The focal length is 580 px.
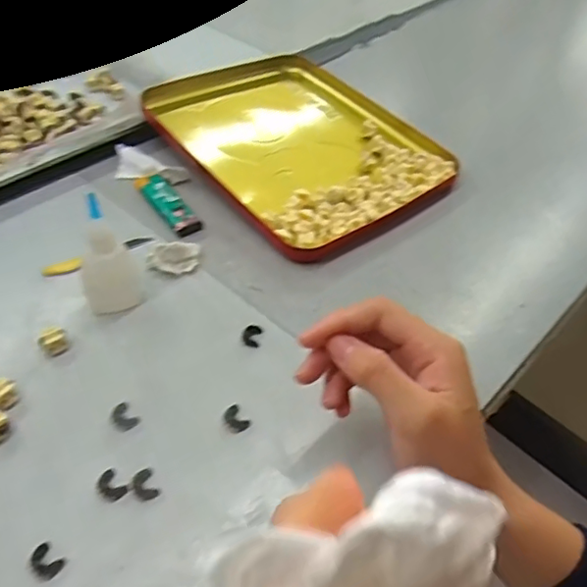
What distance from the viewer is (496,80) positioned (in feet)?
6.619

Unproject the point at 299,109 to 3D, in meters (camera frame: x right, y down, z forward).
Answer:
(0.006, -0.186, 0.583)

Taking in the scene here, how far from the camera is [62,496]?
0.993 ft

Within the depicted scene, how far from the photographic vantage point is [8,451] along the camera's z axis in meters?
0.321

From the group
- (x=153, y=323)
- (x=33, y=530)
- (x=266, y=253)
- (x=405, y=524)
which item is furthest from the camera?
(x=266, y=253)

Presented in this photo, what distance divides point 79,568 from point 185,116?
16.30 inches

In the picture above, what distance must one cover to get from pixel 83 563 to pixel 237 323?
0.557ft

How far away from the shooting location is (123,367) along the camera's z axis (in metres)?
0.363

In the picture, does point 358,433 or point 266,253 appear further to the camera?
point 266,253

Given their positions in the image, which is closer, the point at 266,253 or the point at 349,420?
the point at 349,420

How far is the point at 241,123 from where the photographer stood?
57.5 centimetres

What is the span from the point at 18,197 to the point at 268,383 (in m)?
0.267

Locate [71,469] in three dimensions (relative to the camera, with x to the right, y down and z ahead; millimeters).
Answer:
(-121, 96, 314)

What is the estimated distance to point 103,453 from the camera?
1.054 feet

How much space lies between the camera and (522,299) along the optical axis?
41.2 centimetres

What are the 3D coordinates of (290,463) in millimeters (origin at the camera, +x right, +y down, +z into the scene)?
(-2, 95, 322)

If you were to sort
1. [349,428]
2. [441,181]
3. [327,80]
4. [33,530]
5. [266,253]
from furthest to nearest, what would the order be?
[327,80]
[441,181]
[266,253]
[349,428]
[33,530]

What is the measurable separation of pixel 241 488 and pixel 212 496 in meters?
0.016

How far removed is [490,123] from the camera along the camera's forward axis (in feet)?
7.025

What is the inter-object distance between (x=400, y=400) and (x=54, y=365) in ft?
0.725

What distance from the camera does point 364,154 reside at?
529mm

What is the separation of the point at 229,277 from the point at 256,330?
57 mm

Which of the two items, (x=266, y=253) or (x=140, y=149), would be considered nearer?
(x=266, y=253)
